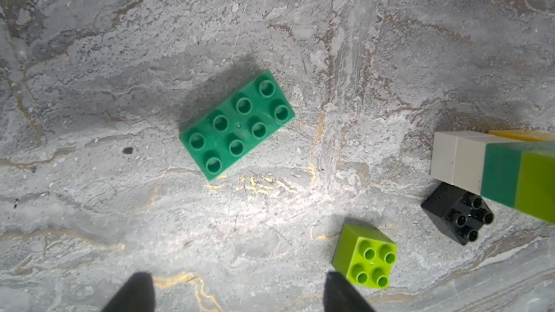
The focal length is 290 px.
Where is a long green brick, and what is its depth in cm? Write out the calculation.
Location: (255, 112)
Opposite edges: (193, 158), (282, 91)
Size in pixels = √((282 − 193)² + (158 − 91)²) = 111 px
True size ≈ 6.3 cm
Distance = focal length × true size / size in pixels = 290 × 6.3 / 111 = 16.5 cm
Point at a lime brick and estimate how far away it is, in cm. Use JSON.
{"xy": [365, 252], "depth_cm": 19.5}
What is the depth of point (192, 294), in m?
0.20
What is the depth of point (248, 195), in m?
0.20
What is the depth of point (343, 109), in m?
0.20
